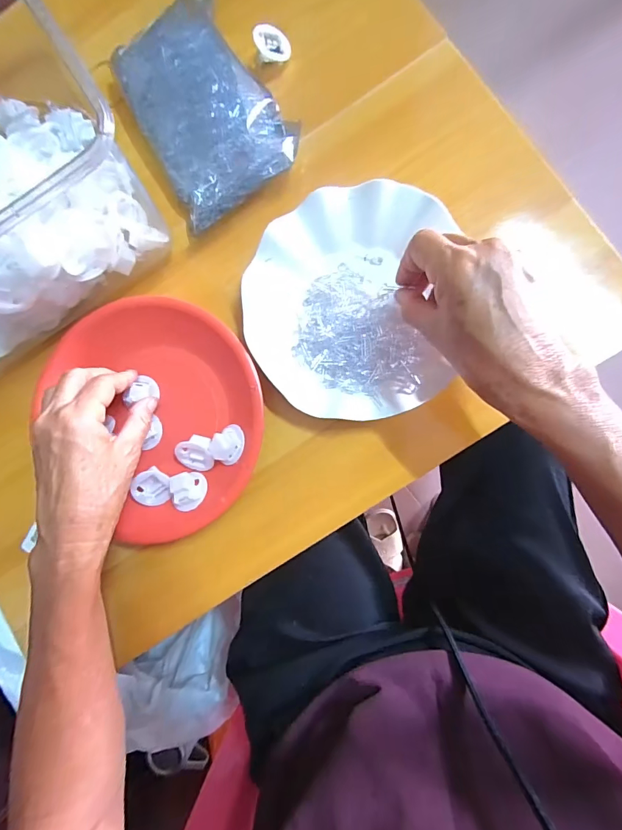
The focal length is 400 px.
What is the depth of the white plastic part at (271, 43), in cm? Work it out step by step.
Edges: (270, 24), (270, 63)
Actual size: about 3.4 cm
Size in the image = 63 - 24 = 39 px
Distance = focal length * actual size / size in the image = 400 * 3.4 / 39 = 34.9 cm
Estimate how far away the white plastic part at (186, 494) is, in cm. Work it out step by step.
Edges: (186, 472), (186, 512)
Actual size: about 3.3 cm
Size in the image = 512 - 472 = 40 px
Distance = focal length * actual size / size in the image = 400 * 3.3 / 40 = 33.0 cm
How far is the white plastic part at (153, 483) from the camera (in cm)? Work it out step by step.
Edges: (153, 466), (153, 507)
Actual size: about 3.4 cm
Size in the image = 507 - 466 = 41 px
Distance = focal length * actual size / size in the image = 400 * 3.4 / 41 = 33.2 cm
